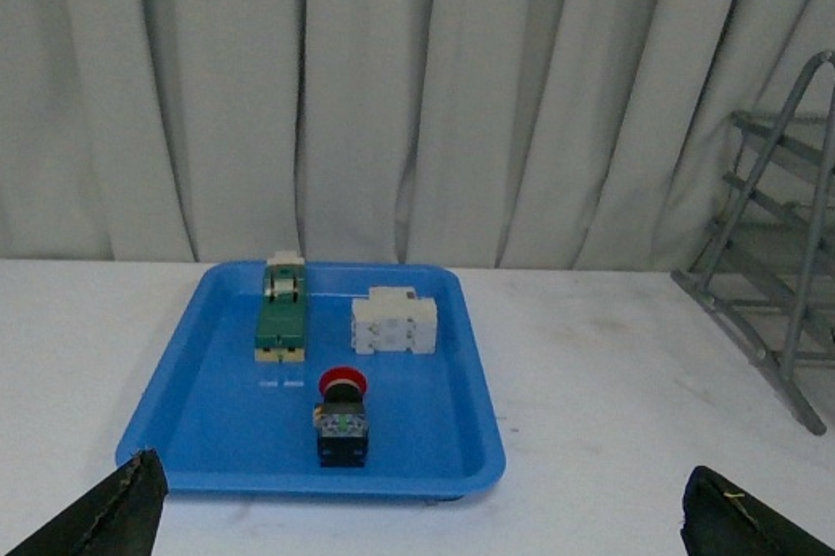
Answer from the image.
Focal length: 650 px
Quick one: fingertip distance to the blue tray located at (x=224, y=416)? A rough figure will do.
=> 17 inches.
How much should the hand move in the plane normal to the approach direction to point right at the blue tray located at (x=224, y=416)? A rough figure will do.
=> 4 inches to the left, 10 inches down.
